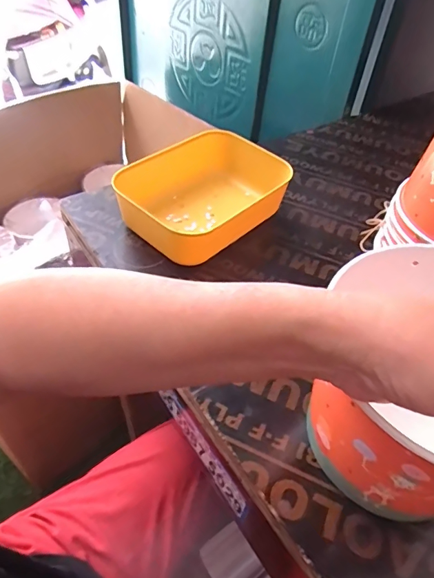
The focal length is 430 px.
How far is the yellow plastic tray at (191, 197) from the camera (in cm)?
51.2
